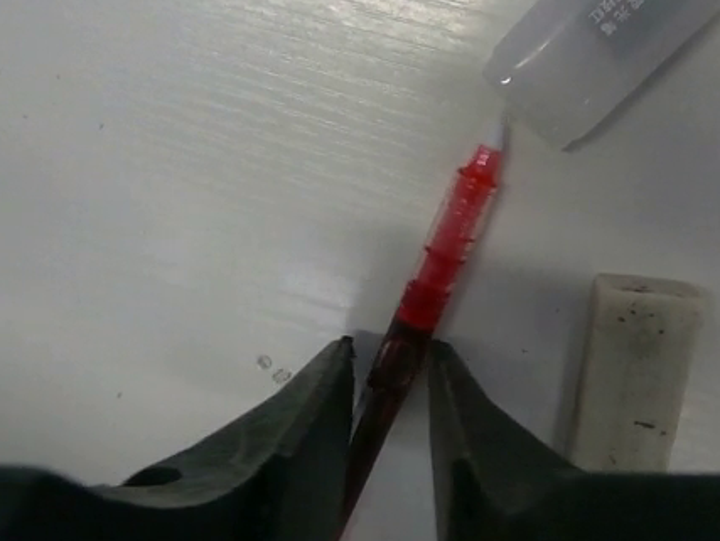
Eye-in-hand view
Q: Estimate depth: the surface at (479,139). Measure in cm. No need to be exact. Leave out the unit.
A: 13
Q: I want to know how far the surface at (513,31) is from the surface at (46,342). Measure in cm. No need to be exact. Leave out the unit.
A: 13
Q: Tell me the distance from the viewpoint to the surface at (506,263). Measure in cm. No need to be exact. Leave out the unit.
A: 14
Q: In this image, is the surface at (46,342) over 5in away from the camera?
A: Yes.
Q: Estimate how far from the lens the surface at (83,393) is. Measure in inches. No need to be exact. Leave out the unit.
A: 7
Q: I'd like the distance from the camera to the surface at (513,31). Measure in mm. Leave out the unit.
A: 121
